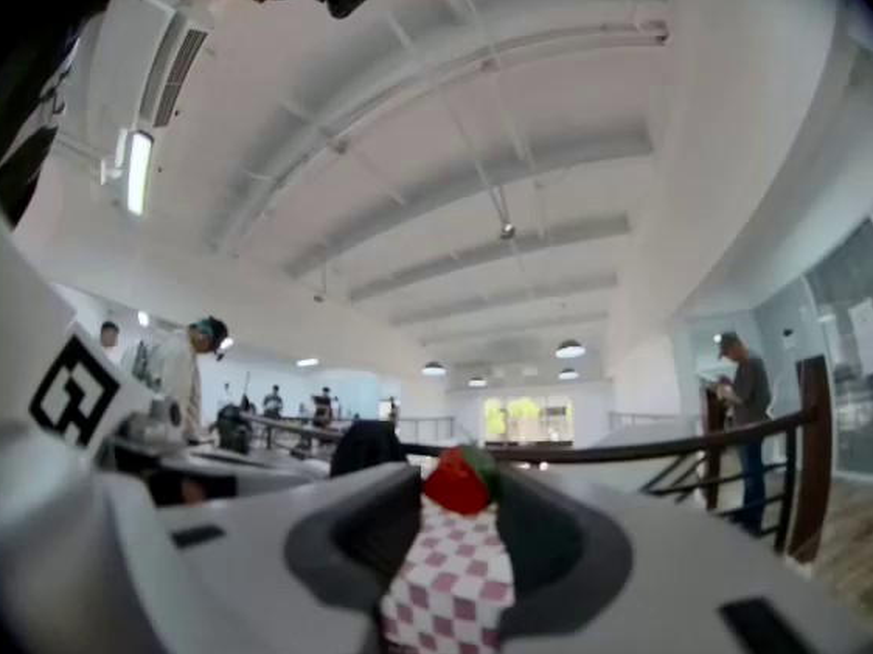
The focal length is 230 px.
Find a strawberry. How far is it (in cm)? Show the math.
Location: (454, 488)
Edge pixels: (436, 463), (494, 498)
Size in pixels = √((494 − 436)² + (498 − 463)²) = 68 px
Physical size ≈ 2.7 cm
Depth = focal length × physical size / size in pixels = 230 × 2.7 / 68 = 9.1 cm
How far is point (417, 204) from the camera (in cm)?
263.4
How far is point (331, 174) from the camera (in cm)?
208.1
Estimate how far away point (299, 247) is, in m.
3.21
